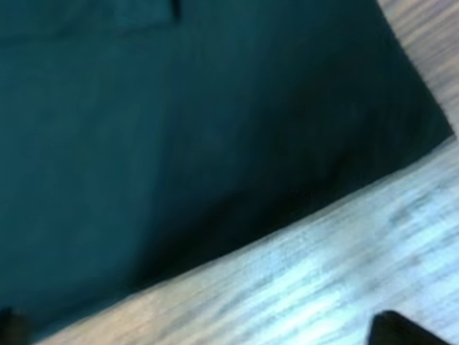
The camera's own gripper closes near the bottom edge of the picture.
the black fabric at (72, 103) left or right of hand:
Left.
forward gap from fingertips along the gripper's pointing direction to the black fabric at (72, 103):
9.5 cm.
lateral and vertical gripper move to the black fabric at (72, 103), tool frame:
Left: 4.9 cm, up: 2.4 cm.
